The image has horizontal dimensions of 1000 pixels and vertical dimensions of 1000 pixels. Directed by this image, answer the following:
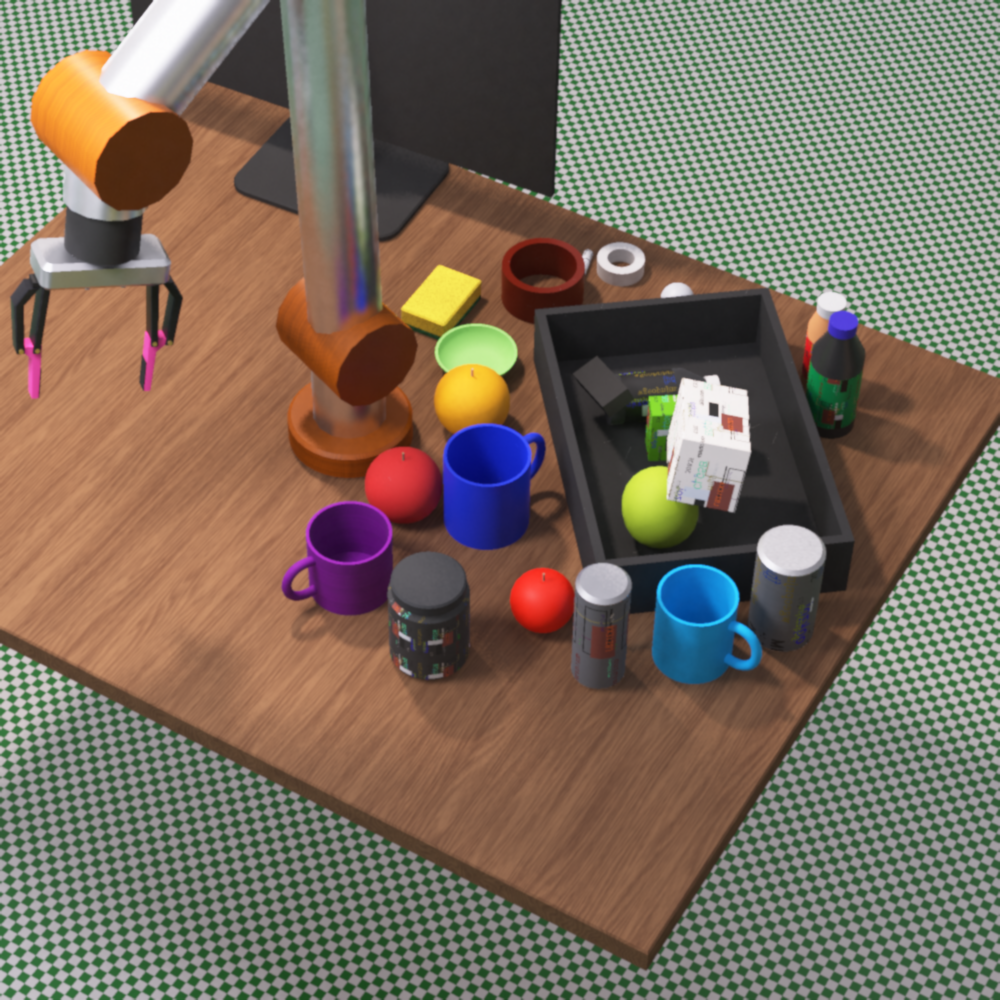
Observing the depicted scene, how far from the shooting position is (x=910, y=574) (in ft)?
11.793

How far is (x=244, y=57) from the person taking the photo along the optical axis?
2.875 metres

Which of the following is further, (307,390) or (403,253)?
(403,253)

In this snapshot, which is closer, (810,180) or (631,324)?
(631,324)

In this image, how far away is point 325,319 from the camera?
97.30 inches

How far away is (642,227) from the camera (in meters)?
4.120

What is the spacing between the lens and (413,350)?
2.529m

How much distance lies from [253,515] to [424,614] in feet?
0.993

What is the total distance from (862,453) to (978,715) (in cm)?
90.0

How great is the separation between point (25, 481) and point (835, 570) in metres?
0.850

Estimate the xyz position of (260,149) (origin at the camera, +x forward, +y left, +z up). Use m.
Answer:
(2.958, 0.288, 0.421)

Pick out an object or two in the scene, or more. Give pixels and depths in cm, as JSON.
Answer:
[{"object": "jar", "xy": [429, 615], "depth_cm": 234.0}]

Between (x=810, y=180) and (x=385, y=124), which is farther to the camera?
(x=810, y=180)

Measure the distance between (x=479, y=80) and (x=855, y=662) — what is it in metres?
1.152

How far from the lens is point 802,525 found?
8.389 feet

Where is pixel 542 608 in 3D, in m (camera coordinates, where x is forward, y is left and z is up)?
(2.414, -0.042, -0.106)

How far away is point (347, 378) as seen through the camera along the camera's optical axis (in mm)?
2489

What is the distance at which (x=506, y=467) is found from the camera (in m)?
2.558
